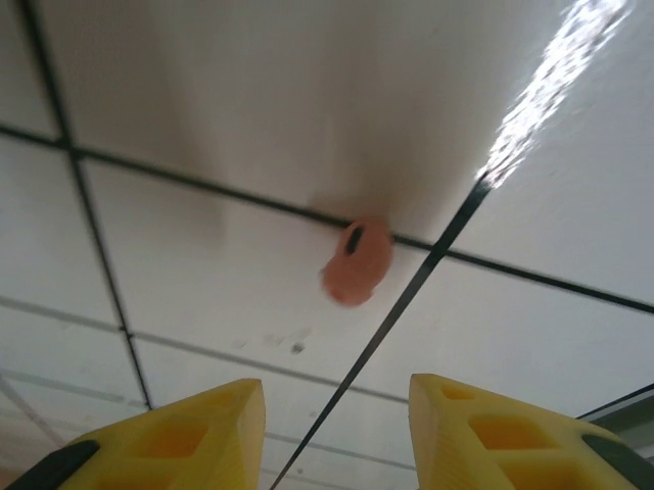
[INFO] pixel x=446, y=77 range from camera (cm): 7.6
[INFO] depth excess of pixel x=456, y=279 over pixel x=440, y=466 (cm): 5.0
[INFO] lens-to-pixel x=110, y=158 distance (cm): 10.3
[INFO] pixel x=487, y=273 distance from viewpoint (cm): 11.5
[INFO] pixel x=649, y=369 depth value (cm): 13.9
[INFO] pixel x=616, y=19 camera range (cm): 6.5
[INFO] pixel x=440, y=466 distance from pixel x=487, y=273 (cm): 6.1
